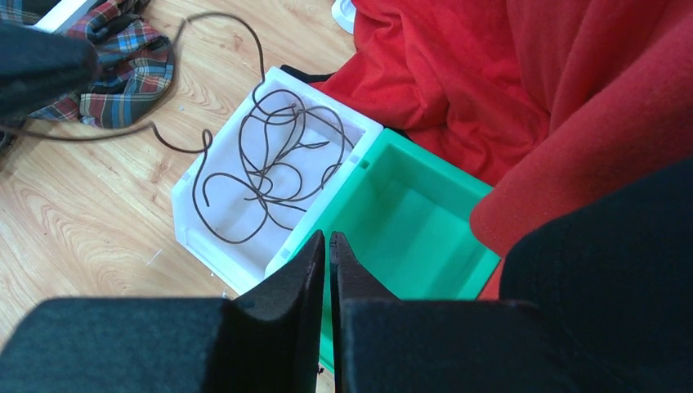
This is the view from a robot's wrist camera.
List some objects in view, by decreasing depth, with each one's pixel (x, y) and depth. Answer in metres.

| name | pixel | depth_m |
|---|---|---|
| green plastic bin | [404, 210] | 0.332 |
| red cloth | [383, 49] | 0.315 |
| white plastic object | [243, 266] | 0.305 |

